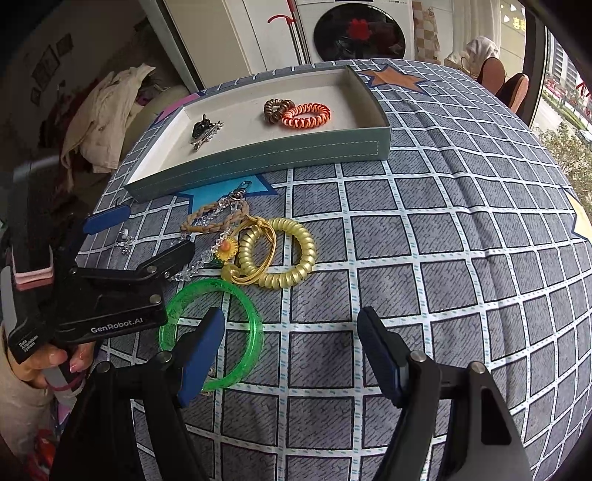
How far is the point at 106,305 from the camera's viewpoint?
9.6 cm

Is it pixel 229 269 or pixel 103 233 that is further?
pixel 103 233

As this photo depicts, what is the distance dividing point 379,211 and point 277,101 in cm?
20.3

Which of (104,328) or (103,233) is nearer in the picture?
(104,328)

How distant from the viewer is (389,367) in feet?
0.234

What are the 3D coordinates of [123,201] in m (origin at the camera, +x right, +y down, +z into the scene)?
(-0.248, -0.076, 0.267)

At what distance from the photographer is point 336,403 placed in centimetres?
10.7

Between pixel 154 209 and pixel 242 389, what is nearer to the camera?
pixel 242 389

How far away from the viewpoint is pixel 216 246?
0.161m

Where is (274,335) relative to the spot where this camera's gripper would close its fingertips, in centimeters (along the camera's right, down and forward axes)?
(-1.1, 1.5, 0.6)

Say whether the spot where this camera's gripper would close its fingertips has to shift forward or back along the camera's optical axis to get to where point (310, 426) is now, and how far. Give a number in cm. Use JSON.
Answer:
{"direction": "back", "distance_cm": 2.6}

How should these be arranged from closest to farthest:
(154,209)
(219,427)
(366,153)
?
(219,427) → (366,153) → (154,209)

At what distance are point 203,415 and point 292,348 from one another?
0.262 feet

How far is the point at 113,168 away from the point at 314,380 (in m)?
1.197

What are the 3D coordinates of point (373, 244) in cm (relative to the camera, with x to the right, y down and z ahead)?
(5.7, -0.6, 14.7)

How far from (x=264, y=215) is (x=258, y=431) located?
15.9 centimetres

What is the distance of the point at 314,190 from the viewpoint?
183 mm

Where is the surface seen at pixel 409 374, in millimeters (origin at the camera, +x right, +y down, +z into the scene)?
(43, 44, 66)

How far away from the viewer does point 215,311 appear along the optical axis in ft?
0.355

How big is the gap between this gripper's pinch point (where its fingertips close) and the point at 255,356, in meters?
0.032

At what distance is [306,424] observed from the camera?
10.4 cm

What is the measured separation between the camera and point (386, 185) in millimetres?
170

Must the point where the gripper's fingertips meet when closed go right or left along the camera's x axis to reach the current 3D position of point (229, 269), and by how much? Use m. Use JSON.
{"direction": "left", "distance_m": 0.043}

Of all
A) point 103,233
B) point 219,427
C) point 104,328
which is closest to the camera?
point 104,328

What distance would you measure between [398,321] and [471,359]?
2.33 inches

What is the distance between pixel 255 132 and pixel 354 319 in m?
0.234

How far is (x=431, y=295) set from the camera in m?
0.123
